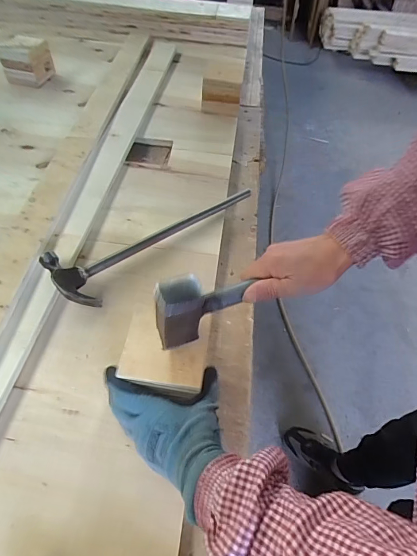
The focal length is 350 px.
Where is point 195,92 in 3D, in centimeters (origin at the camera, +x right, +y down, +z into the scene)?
(-3.3, -46.3, 87.5)

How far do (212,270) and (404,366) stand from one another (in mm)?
952

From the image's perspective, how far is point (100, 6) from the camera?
1.067 meters

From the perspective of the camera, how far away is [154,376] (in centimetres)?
36.3

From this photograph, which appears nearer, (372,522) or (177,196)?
(372,522)

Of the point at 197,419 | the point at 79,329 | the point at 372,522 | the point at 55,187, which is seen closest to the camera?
the point at 372,522

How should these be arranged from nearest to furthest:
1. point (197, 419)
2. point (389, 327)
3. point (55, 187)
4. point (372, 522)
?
point (372, 522)
point (197, 419)
point (55, 187)
point (389, 327)

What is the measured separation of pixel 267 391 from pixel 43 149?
2.916 feet

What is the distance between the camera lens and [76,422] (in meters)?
0.404

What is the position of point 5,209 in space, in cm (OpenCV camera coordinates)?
(-35.0, -11.8, 60.5)

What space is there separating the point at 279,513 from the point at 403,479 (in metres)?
0.681

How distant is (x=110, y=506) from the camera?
0.357 meters

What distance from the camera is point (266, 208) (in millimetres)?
1598

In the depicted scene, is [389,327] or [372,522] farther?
[389,327]

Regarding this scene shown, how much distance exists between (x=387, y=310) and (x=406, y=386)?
32.5cm

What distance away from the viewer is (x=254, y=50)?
1080 millimetres

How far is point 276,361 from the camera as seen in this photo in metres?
1.163

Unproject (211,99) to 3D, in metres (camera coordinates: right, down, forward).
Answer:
(0.007, -0.412, 0.811)

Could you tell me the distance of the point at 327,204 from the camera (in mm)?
1712

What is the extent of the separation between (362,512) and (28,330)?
0.410 m

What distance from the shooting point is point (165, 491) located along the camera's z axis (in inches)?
14.25

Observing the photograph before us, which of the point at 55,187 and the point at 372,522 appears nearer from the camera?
the point at 372,522

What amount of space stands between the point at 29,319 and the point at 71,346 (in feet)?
0.212
